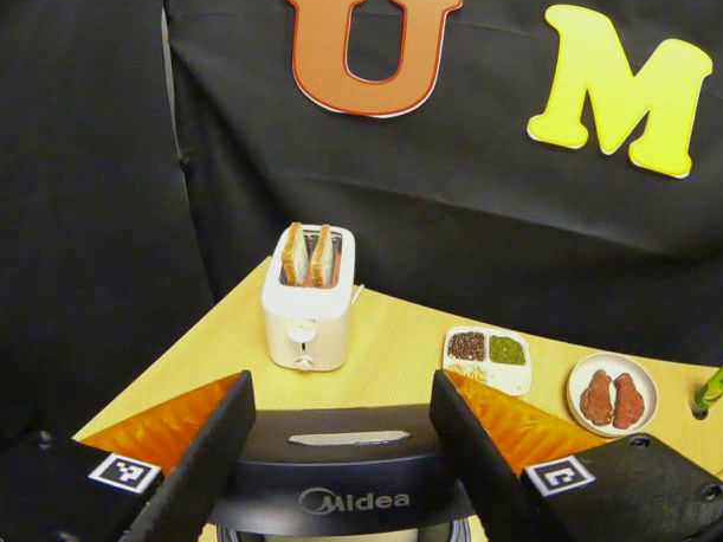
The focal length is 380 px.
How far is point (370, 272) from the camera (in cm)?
78.9
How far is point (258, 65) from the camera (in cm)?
64.9
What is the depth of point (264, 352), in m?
0.516
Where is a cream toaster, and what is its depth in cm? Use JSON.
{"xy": [309, 308], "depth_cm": 43.0}
